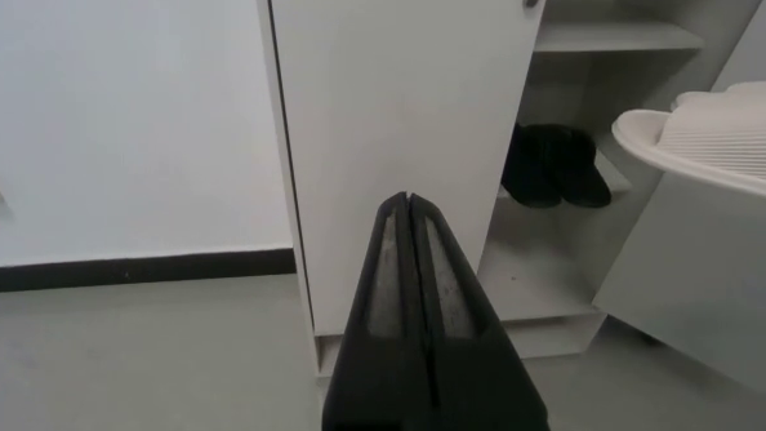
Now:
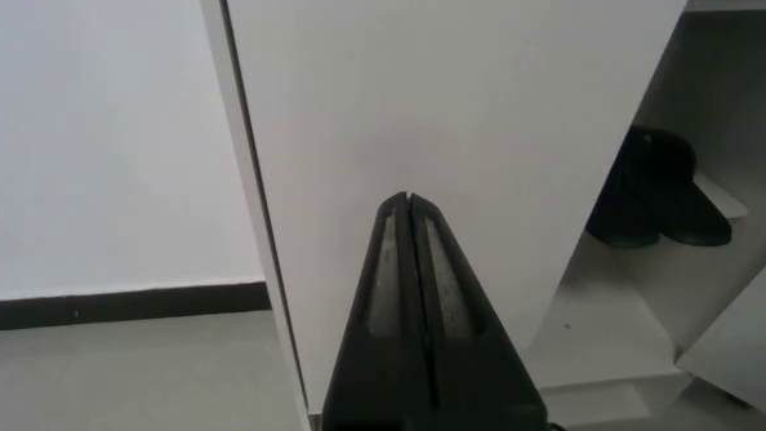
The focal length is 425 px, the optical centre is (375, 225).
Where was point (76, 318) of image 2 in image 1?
[124, 278]
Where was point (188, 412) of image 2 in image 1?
[219, 348]
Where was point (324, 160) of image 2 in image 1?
[334, 140]
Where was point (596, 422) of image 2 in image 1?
[537, 355]
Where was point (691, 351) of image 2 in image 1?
[599, 291]
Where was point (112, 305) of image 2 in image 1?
[154, 267]
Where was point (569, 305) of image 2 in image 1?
[515, 262]
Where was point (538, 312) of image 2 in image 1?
[477, 251]
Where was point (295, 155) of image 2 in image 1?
[318, 137]
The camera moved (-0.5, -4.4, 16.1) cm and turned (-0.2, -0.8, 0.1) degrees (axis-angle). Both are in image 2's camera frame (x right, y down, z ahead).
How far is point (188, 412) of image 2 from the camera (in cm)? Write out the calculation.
In image 1: (219, 348)
Lens distortion: small
With the camera's turn undone = (219, 348) rotated by (0.2, 0.8, -0.1) degrees = (226, 346)
Parallax in y = 346 - 412 = -66 px
Pixels from centre = 346 - 225 = 121 px
Depth = (focal length * move down - pixels from centre * move ahead) / parallax = (425 * (-4.4) - 121 * 16.1) / (-66) = (-1870 - 1948.1) / (-66) = -3818.1 / (-66) = 57.9 cm
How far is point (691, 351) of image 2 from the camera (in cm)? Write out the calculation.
In image 1: (599, 291)
Lens distortion: small
With the camera's turn undone = (599, 291) rotated by (0.2, 0.8, -0.1) degrees = (607, 290)
Parallax in x = 607 - 691 = -84 px
Pixels from centre = 607 - 375 = 232 px
Depth = (focal length * move right - pixels from centre * move ahead) / parallax = (425 * (-0.5) - 232 * 16.1) / (-84) = (-212.5 - 3735.2) / (-84) = -3947.7 / (-84) = 47.0 cm
